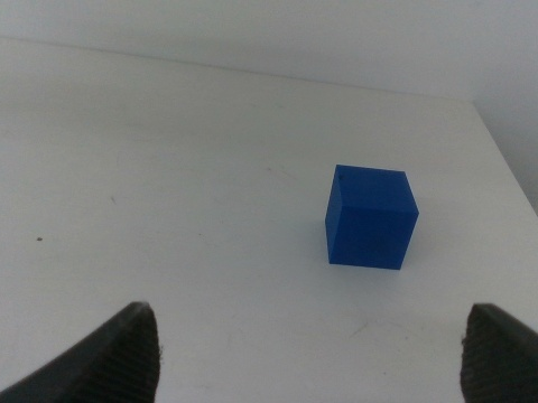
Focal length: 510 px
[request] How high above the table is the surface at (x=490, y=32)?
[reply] It's 3.4 in up.
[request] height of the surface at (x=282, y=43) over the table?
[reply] Its height is 1.5 in.
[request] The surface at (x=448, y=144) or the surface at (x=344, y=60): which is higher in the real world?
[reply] The surface at (x=344, y=60) is higher.
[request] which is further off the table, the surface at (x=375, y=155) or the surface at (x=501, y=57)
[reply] The surface at (x=501, y=57) is higher.
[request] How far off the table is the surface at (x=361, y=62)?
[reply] It's 1.2 in up.
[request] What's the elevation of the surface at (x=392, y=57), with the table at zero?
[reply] Its height is 1.6 in.
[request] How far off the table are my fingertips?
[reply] The tips are 5.9 in up.
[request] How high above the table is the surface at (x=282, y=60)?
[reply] It's 0.7 in up.
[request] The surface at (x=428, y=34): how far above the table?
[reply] It's 2.9 in up.
